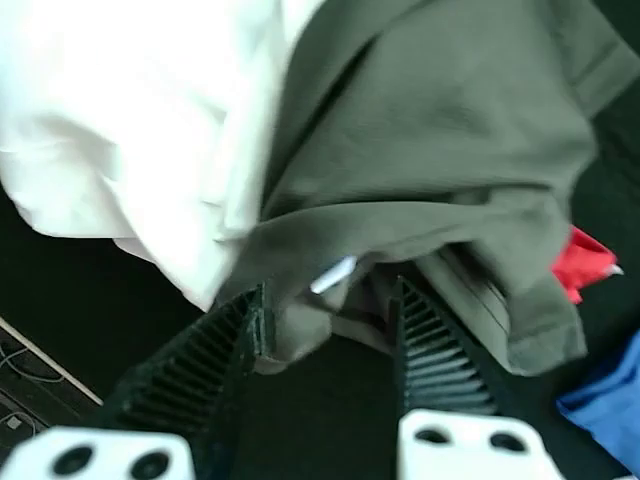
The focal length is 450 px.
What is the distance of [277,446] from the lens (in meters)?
0.27

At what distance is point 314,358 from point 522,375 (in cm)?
11.3

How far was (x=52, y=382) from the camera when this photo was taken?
28.9 centimetres

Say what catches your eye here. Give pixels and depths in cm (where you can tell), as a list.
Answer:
- grey shirt [441, 150]
- white shirt [130, 120]
- red shirt [586, 265]: 22.7 cm

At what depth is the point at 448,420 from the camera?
0.08m

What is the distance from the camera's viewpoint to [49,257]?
0.956 feet

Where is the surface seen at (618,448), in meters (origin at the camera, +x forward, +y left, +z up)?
(0.234, -0.155, -0.111)

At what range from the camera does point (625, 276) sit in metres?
0.23

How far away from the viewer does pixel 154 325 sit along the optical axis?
279 millimetres

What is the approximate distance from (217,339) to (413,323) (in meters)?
0.05

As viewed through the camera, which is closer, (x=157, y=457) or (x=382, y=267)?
(x=157, y=457)

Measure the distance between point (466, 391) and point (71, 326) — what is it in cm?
27.7

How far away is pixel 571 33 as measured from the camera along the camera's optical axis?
0.734ft

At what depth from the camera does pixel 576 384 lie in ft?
0.79

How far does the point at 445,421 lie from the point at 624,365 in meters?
0.20

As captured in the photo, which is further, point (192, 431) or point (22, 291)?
point (22, 291)

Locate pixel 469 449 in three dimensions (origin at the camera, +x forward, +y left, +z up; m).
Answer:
(0.073, -0.024, -0.035)
